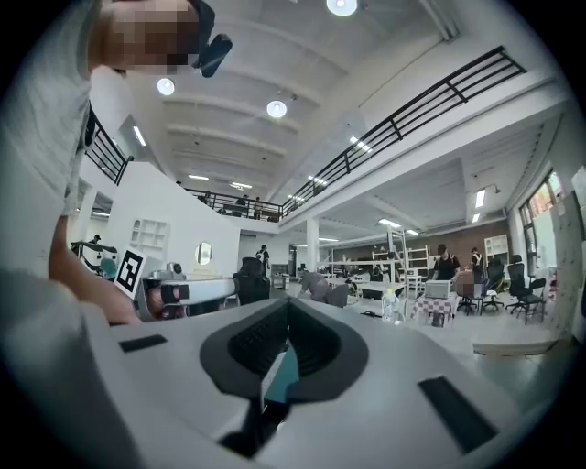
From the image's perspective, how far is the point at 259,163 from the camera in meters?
6.355

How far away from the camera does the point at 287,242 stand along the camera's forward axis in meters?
6.964

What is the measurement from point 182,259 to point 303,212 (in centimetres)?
341.2

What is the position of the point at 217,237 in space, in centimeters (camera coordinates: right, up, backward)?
(-197.1, -18.0, -338.2)

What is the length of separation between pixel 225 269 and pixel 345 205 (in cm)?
325.0

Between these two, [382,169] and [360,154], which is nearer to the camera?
[382,169]

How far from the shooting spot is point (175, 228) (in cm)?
279.4

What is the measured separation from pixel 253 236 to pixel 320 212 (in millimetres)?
3842

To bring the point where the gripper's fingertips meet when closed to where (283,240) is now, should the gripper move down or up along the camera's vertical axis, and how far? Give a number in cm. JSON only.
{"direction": "down", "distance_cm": 42.6}

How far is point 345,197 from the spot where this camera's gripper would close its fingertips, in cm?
273.3

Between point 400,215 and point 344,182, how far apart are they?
7.607 feet

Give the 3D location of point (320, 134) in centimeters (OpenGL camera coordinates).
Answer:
(86.7, 300.3, -372.5)

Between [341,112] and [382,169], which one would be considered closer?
[382,169]

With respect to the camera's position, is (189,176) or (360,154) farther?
(189,176)

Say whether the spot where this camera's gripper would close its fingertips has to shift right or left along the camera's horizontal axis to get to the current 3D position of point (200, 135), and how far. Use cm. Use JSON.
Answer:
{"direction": "left", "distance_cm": 375.6}

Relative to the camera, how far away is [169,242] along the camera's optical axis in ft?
8.735

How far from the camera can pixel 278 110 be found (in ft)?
9.316

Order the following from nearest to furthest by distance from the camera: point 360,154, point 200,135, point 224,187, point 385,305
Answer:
point 385,305 → point 360,154 → point 200,135 → point 224,187

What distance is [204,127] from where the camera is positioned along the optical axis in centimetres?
414.5

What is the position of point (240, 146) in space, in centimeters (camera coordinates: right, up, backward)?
(-224.6, 368.6, -523.7)

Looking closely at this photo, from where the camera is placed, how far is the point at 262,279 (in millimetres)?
1308

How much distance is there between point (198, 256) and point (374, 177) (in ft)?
13.384

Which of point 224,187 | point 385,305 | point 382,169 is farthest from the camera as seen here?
point 224,187

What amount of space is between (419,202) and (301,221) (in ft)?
10.723

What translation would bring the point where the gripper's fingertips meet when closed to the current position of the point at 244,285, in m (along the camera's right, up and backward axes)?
(-0.492, -0.524, -1.255)

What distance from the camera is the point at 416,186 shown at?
6.991ft

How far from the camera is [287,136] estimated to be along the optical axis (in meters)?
4.992
